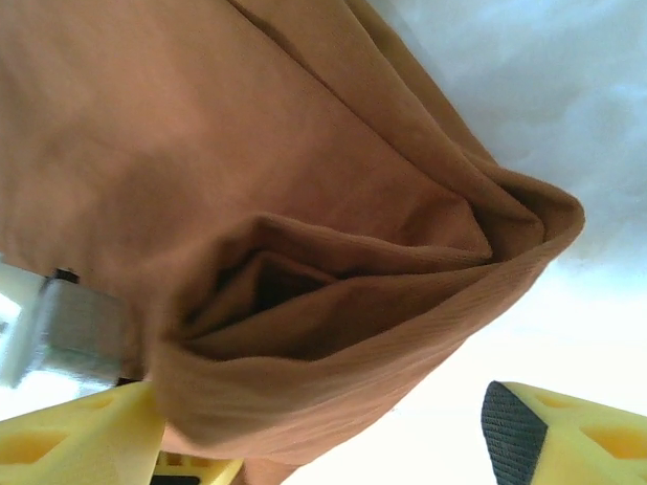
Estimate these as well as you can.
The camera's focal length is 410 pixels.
which one is more distant the spot at pixel x=243, y=172 or the spot at pixel x=452, y=184
spot at pixel x=243, y=172
What's the depth to the spot at pixel x=398, y=449 (millimetres)? Leave out the unit.
171
Which is further off, the spot at pixel x=574, y=35 or the spot at pixel x=56, y=471?
spot at pixel x=574, y=35
What distance separates the spot at pixel x=599, y=401 from the camera (millimetres)? Leave out the unit.
127
Could you estimate how far the spot at pixel x=200, y=150 is from the camera (millimetres)? Leave out the unit.
164
